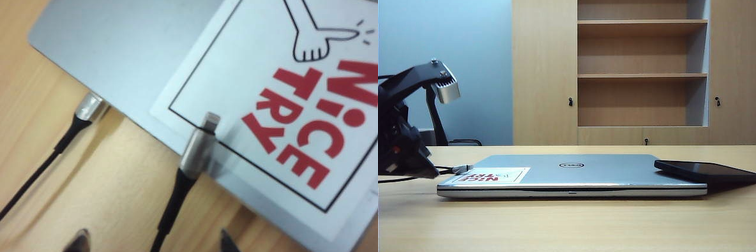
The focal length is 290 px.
- fingertips to the sticker at pixel (x=275, y=94) along approach axis (centimeters): 4
- the sticker at pixel (x=275, y=94) left or right of hand: right
- Up or down in image to aim the gripper at the sticker at pixel (x=275, y=94): up
